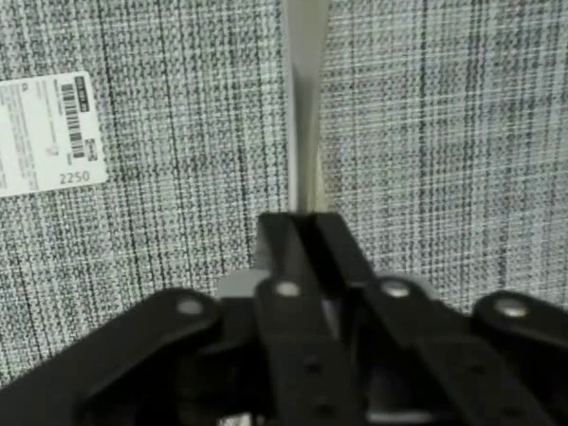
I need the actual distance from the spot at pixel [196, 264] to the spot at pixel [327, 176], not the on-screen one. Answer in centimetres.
6.5cm
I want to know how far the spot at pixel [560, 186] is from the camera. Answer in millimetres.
322mm
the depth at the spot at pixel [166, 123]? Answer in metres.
0.265m
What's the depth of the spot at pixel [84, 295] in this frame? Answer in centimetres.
28.4cm
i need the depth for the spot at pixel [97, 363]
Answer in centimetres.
10.2cm
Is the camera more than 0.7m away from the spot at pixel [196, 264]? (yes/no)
No
